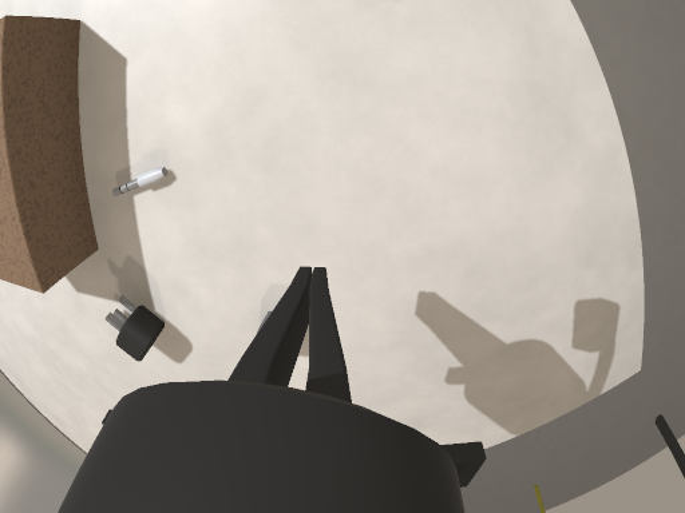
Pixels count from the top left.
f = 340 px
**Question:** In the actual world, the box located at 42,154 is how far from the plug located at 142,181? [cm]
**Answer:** 8.2

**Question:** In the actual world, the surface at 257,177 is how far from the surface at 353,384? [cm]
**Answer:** 19.4

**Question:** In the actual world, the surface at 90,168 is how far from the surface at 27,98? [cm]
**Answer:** 8.3

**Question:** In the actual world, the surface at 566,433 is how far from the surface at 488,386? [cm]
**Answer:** 245.5

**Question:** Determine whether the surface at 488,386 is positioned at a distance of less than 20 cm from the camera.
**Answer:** No.

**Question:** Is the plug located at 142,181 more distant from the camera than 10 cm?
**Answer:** Yes.

